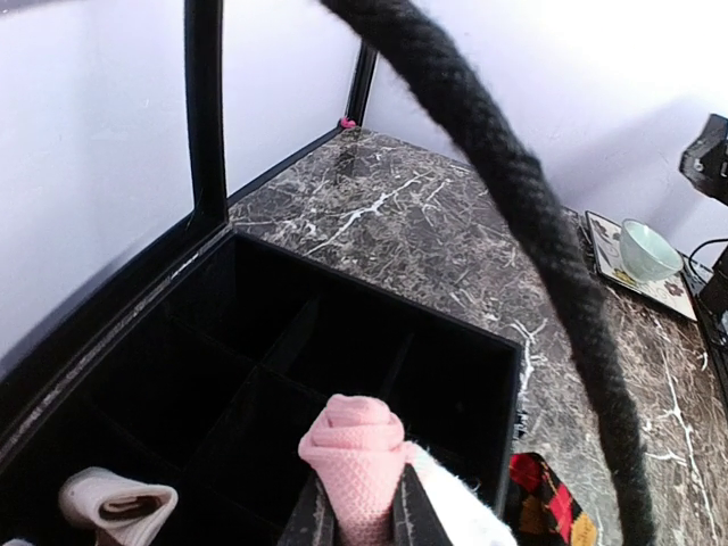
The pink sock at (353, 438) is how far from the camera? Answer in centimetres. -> 7.9cm
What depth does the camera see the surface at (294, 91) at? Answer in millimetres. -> 520mm
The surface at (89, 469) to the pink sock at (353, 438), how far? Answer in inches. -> 7.7in
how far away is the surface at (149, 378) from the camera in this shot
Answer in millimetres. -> 231mm
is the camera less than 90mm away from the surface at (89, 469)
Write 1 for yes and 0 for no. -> 0
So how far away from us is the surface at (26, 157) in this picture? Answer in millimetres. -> 144mm
